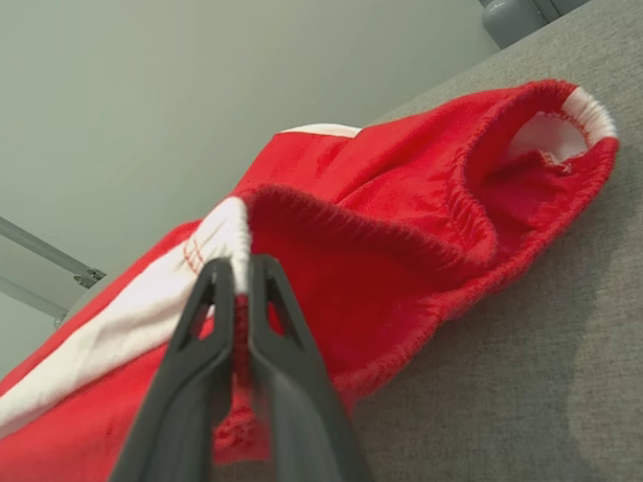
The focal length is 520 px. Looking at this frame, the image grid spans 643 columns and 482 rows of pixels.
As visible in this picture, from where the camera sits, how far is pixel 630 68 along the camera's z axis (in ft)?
0.759

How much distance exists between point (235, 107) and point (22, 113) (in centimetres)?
33.8

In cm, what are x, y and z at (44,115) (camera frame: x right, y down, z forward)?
(-41.1, -18.9, 70.7)

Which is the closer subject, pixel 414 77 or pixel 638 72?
pixel 638 72

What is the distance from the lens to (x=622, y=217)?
0.643ft

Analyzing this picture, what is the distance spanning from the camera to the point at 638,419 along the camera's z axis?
6.33 inches

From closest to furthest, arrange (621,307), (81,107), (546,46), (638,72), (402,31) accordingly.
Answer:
1. (621,307)
2. (638,72)
3. (546,46)
4. (402,31)
5. (81,107)

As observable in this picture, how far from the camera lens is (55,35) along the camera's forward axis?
1.973 ft

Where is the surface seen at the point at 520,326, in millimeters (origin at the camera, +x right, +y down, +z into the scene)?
(69, 30, 198)

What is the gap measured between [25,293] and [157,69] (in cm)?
56.8

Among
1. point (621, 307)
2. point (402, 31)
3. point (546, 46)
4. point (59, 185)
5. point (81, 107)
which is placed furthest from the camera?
point (59, 185)

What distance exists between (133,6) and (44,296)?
63.3 cm

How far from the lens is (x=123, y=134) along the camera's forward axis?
72.5cm

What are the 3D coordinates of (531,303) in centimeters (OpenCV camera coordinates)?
(7.3, 2.2, 20.0)

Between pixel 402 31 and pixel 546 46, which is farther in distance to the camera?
pixel 402 31

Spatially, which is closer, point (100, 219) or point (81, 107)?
point (81, 107)

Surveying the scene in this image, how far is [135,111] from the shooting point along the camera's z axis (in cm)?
68.9

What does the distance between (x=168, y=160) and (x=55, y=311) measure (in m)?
0.442

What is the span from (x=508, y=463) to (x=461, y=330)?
0.169 feet

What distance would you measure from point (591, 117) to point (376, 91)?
0.460 metres

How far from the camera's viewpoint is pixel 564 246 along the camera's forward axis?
20.4 cm

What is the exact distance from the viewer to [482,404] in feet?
0.625

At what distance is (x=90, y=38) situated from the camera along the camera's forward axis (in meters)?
0.603
